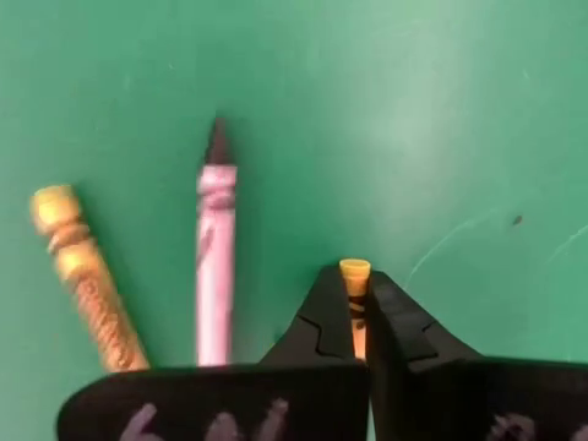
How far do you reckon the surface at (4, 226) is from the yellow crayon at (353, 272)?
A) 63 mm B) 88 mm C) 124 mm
B
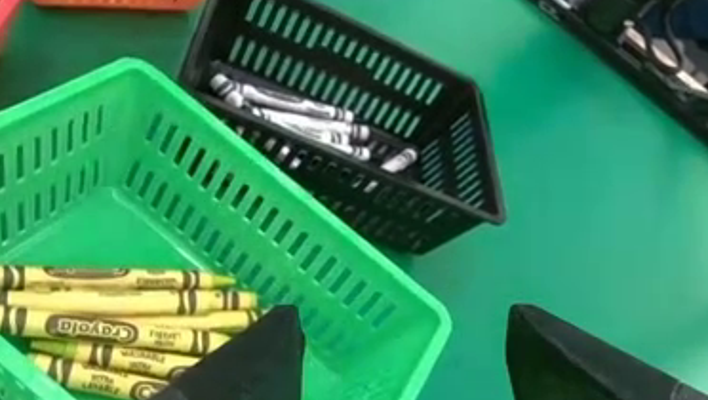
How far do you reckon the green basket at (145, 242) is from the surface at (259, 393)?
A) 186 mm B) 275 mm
A
